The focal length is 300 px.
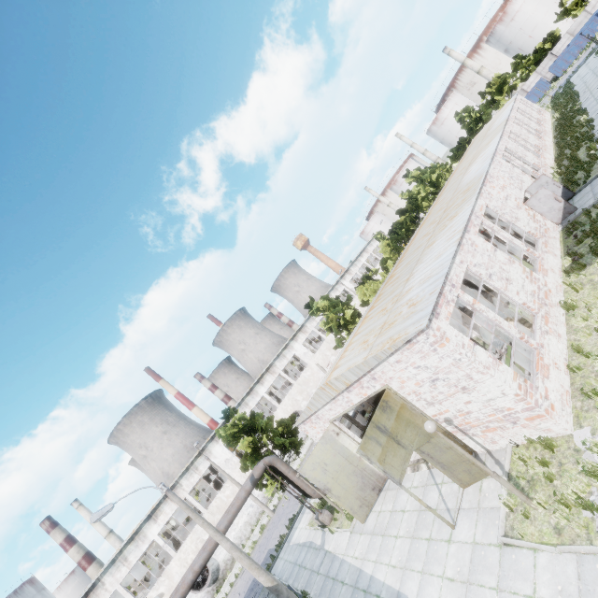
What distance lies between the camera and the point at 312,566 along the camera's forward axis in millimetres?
16219

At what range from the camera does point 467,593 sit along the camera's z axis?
8.03 meters

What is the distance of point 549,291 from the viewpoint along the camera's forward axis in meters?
12.4

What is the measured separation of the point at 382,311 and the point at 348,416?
9.17 metres

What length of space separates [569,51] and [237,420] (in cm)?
7229

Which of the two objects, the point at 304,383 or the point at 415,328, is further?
the point at 304,383

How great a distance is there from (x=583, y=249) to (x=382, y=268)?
20761 mm

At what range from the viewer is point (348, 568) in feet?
43.7

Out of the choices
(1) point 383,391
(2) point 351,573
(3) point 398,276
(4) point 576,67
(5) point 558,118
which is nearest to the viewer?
(2) point 351,573

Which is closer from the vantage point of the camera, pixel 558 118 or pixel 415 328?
pixel 415 328

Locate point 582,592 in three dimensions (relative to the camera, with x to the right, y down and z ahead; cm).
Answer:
(574, 594, 605)

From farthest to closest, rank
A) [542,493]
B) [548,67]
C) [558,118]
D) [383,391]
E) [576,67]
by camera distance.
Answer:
[548,67] → [576,67] → [558,118] → [383,391] → [542,493]

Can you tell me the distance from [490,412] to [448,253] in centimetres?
588

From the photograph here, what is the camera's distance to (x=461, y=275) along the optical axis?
1105 cm

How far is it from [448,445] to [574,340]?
19.2ft

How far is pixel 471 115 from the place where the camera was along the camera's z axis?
6600 cm

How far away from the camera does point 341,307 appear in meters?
29.4

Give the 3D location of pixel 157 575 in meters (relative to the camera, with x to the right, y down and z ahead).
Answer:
(-19.25, 37.54, 40.66)

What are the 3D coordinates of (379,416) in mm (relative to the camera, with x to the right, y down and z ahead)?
(2935, 4259, 10859)

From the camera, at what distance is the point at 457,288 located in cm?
1052

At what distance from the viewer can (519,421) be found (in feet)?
29.9

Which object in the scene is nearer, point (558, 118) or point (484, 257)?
point (484, 257)

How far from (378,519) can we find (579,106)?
38.6 meters
